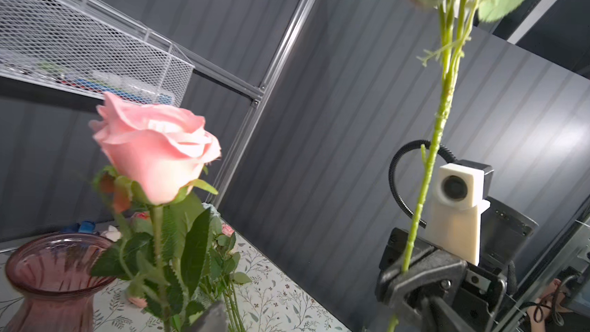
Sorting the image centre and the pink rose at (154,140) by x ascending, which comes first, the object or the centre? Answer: the object
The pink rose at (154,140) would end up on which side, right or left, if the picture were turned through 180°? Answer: right
